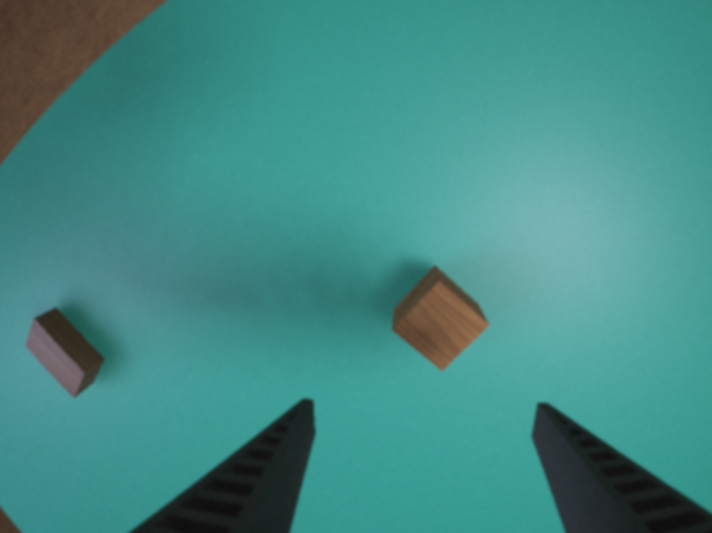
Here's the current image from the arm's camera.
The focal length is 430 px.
**Hey, is the hand aimed at the cube near (439, 318) to within about 10mm? Answer yes or no.**
no

**Find the gripper-frame vertical offset from the pointing axis to pixel (573, 230). No need to be exact. Tell me briefly.**
Looks like 56mm up.

**What forward distance along the tool axis separates the fingertips from the cube near (439, 318)? No need to be exact. Tell me briefly.**
The cube near (439, 318) is 57mm ahead.

